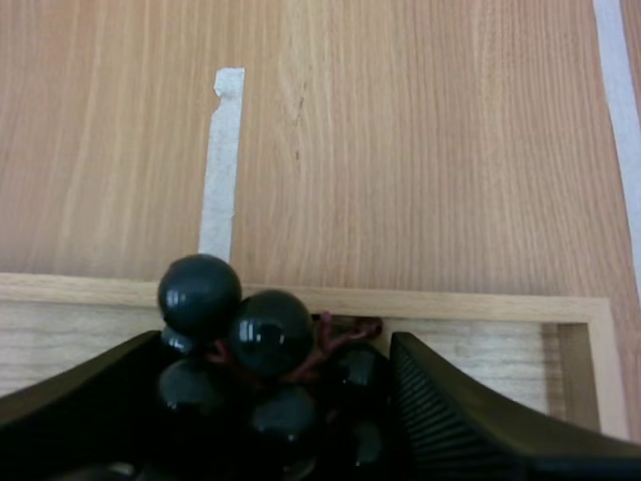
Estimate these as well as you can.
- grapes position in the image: column 200, row 292
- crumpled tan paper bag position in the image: not in frame
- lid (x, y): not visible
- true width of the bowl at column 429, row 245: bowl not found
